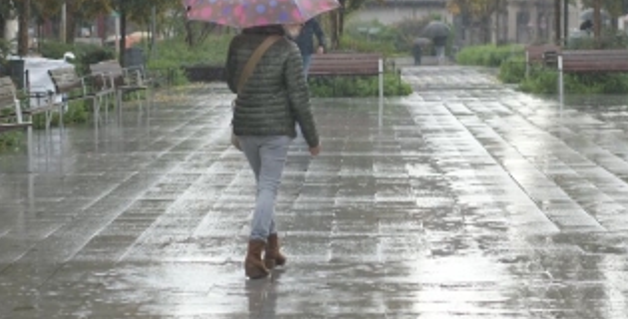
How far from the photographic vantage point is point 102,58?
42.1m

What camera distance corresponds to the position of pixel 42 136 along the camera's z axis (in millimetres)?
25460

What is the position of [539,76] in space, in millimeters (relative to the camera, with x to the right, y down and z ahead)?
(4344, -1595, 38762)

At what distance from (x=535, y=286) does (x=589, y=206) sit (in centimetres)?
462

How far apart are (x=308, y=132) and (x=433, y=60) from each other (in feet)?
198

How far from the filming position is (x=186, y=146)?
76.8 ft

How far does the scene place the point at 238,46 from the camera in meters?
12.0

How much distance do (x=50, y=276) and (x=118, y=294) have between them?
94cm

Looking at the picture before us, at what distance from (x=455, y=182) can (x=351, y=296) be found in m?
7.31

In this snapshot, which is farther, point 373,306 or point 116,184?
point 116,184

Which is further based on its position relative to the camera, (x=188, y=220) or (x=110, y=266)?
(x=188, y=220)

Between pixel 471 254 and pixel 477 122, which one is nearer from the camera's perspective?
pixel 471 254

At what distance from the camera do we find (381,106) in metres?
32.2

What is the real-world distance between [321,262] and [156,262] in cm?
101

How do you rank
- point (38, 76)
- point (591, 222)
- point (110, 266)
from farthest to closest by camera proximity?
point (38, 76) > point (591, 222) > point (110, 266)

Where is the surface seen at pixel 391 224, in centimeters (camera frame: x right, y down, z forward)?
(55, 46, 1431)

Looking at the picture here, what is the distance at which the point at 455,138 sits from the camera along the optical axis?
24279 mm

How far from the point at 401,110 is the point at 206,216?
16769 mm

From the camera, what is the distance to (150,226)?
14.4 meters

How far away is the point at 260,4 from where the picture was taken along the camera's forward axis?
1204cm

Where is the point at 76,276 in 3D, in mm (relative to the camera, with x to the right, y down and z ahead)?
(-1370, 674, 11697)

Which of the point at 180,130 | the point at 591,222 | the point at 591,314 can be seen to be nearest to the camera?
the point at 591,314

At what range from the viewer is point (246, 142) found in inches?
472
